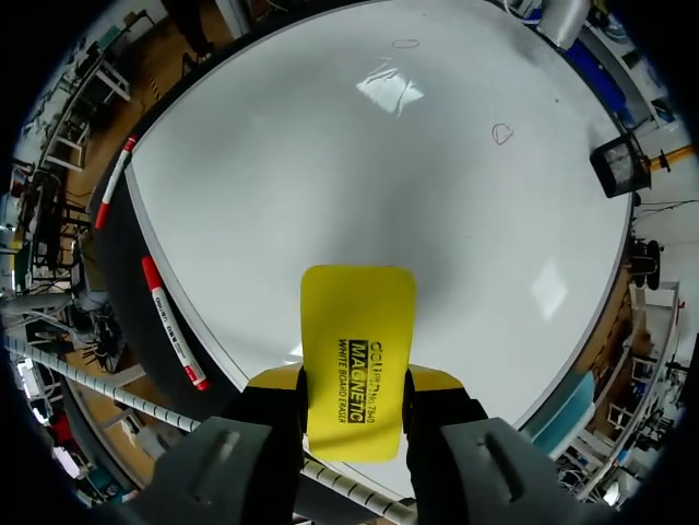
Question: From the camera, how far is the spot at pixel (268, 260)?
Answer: 16.9 centimeters

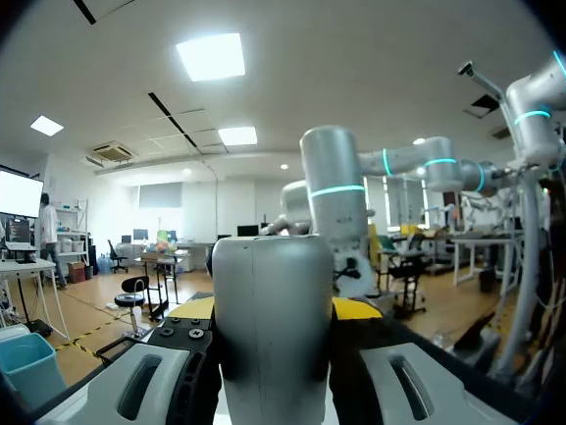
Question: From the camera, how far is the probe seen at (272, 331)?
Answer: 6.9 centimeters

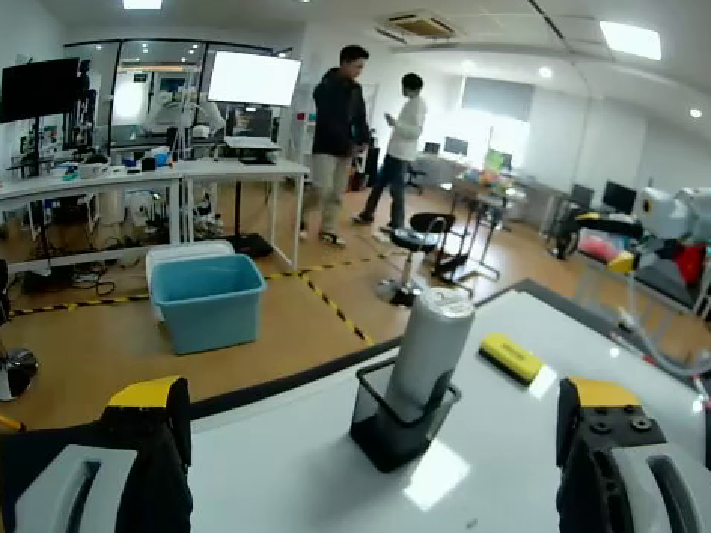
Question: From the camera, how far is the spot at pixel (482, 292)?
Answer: 250.1 centimeters

